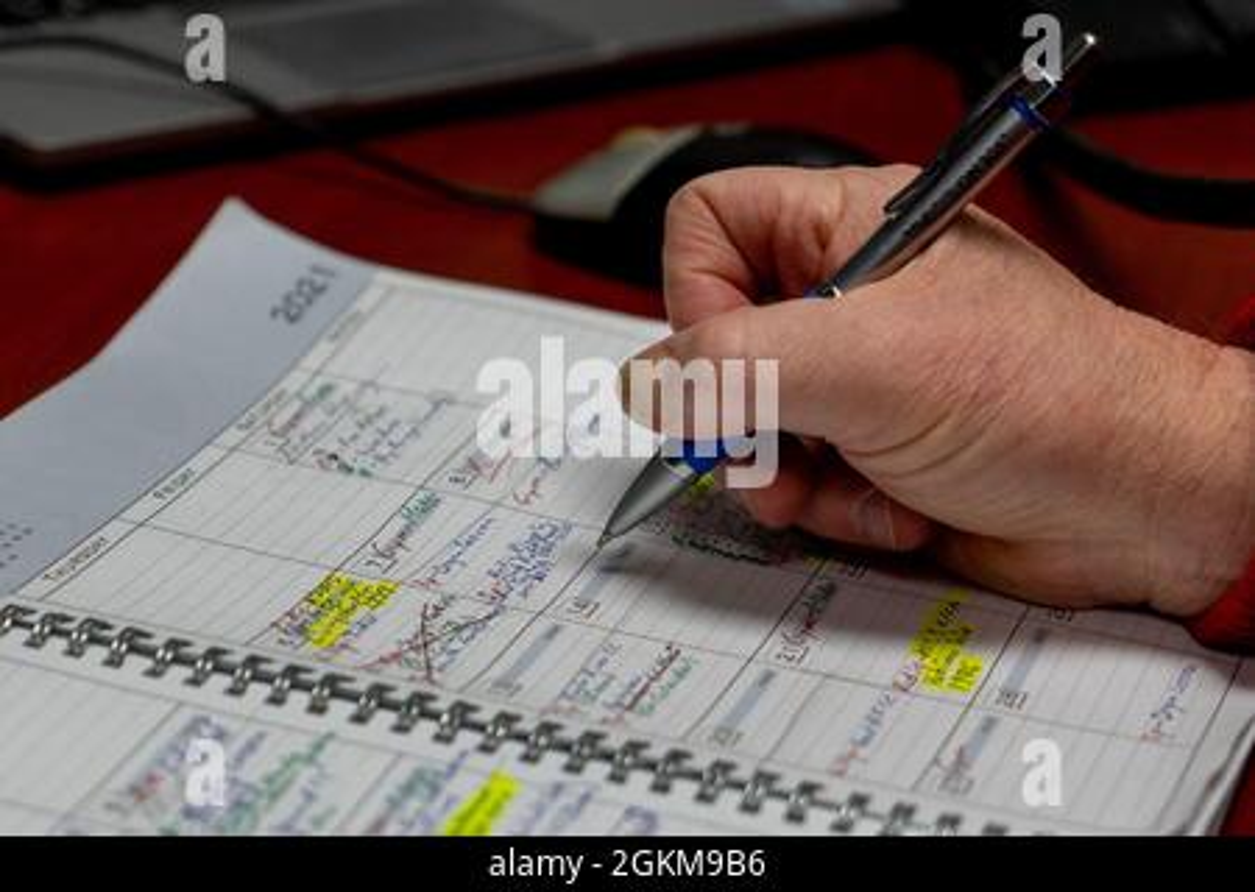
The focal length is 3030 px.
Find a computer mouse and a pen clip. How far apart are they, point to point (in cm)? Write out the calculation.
Computer mouse: pixel (645, 185), depth ≈ 75.9 cm
Pen clip: pixel (997, 101), depth ≈ 61.6 cm
Difference across the image ≈ 7.1 cm
Depth difference = 75.9 - 61.6 = 14.3 cm
Total distance = √(difference across the image² + depth difference²) = √(7.1² + 14.3²) = 16.0 cm
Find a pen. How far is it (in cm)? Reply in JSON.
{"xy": [899, 235], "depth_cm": 61.6}
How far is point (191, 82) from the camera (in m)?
0.833
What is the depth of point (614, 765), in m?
0.572
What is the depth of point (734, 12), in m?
0.898
